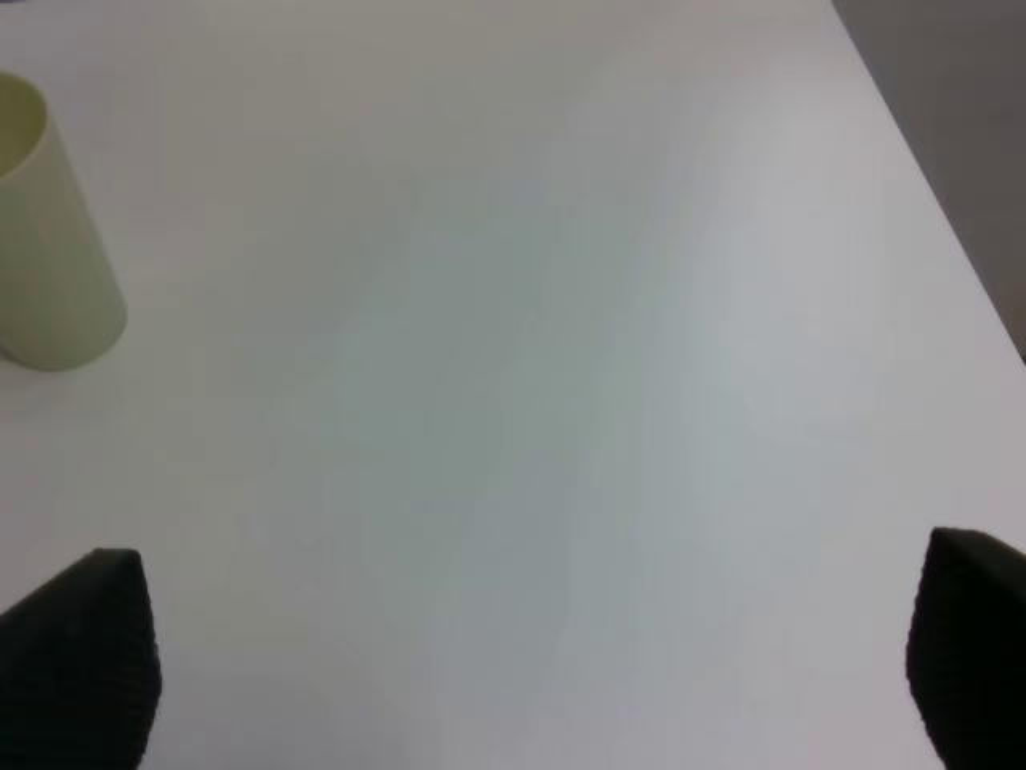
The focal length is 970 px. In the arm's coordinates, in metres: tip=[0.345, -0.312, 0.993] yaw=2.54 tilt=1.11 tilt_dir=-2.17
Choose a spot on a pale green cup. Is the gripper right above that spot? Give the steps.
Pale green cup: pixel (48, 257)
Spot straight below the gripper: below the picture
Error right in the picture ≈ -0.177 m
Error up in the picture ≈ 0.238 m
Picture right, in the arm's axes = (cos(yaw), sin(yaw)) = (cos(2.54), sin(2.54)) = (-0.824, 0.566)
Picture up, in the arm's axes = (-sin(yaw), cos(yaw)) = (-0.566, -0.824)
Move = error right * picture right + error up * picture up = -0.177 * (-0.824, 0.566) + 0.238 * (-0.566, -0.824) = (0.011, -0.296) m
Goal = tip + move = (0.345, -0.312) + (0.011, -0.296) = (0.356, -0.608) m
Length of the move = sqrt(0.011^2 + (-0.296)^2) = 0.296 m
Lined up (within 0.02 m)? 0.296 >= 0.02, so no
